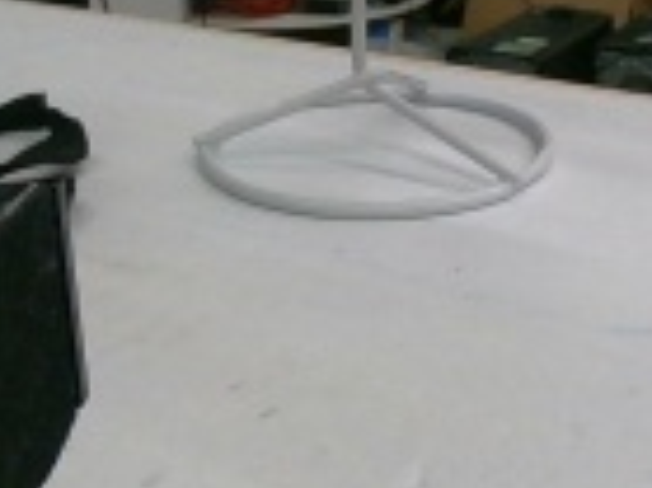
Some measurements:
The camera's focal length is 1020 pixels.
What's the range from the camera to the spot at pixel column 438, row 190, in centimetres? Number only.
35.8
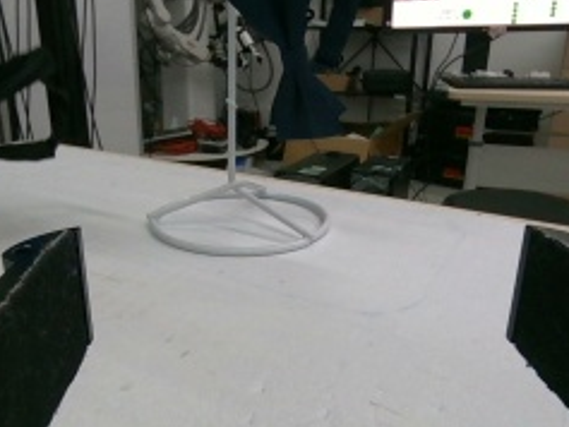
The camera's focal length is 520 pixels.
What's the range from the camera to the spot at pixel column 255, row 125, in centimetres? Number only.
345.4
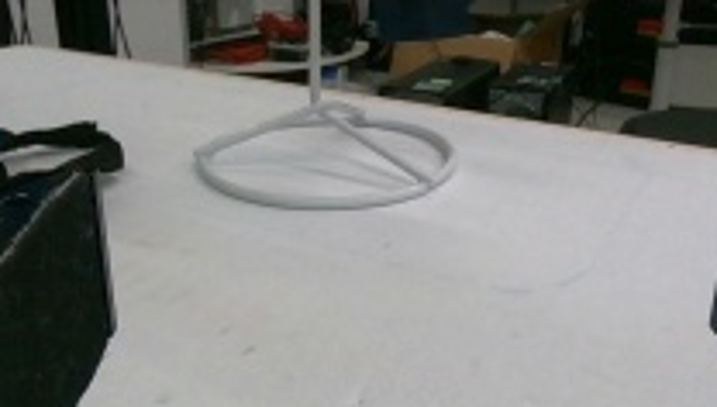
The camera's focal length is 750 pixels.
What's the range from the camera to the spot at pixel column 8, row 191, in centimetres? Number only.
32.7
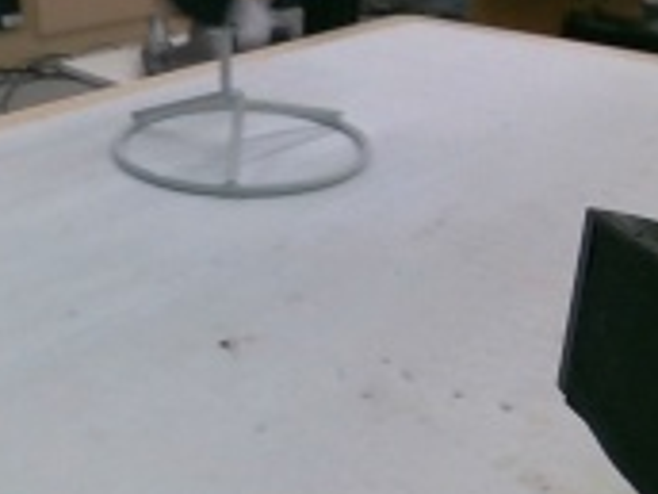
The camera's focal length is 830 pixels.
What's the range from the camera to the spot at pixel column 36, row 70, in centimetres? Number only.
273.5
